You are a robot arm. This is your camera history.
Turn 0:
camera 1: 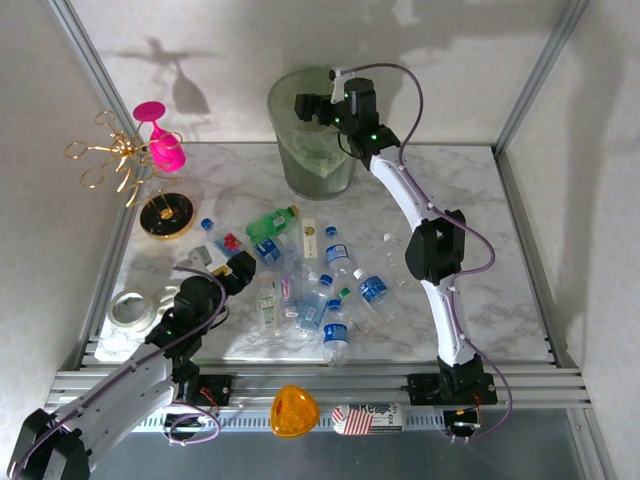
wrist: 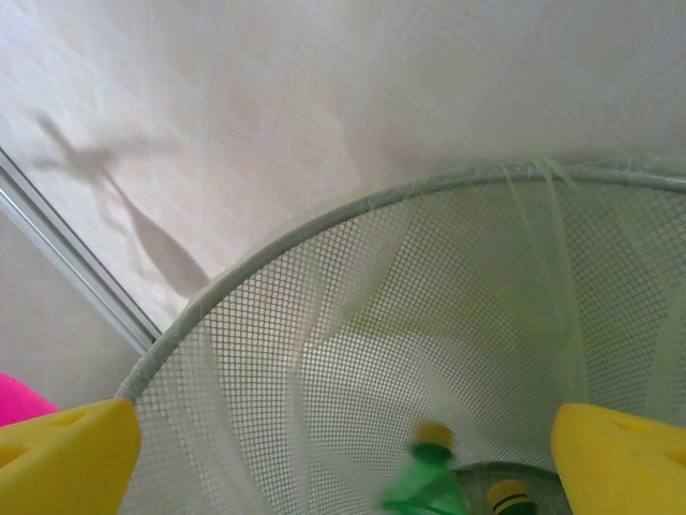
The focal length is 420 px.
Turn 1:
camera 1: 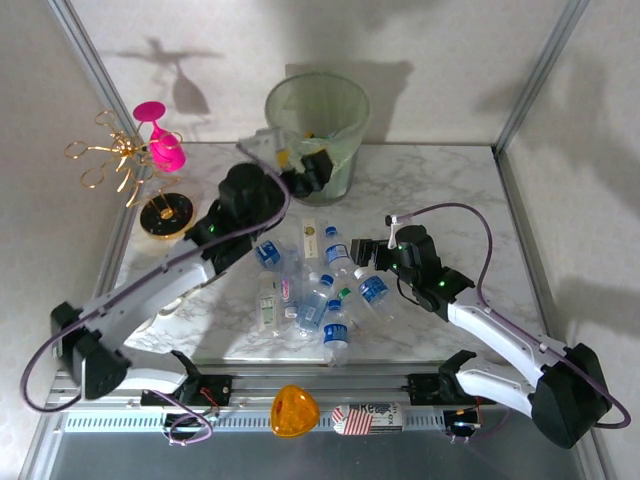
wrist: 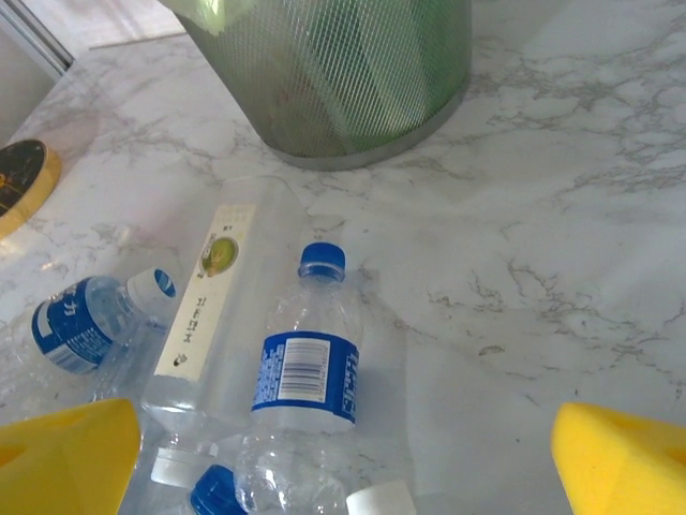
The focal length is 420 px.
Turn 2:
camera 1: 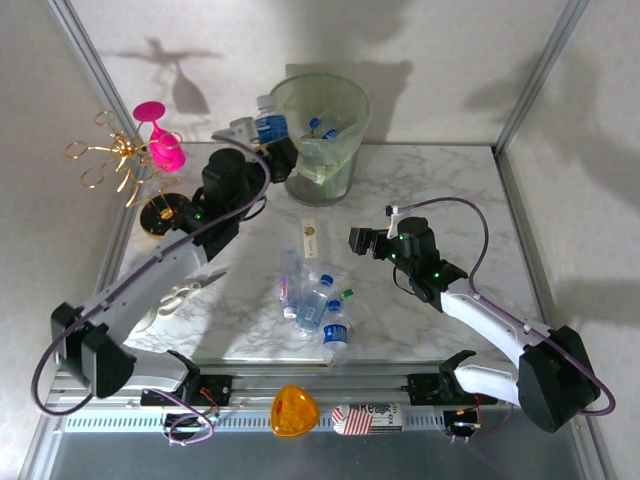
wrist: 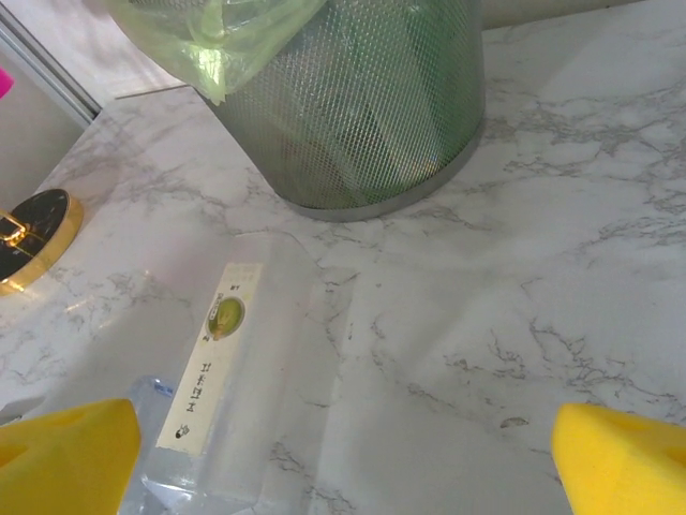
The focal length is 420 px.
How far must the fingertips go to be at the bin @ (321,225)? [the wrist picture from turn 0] 12.7 cm
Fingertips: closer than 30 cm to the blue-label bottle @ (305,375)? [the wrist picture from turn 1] Yep
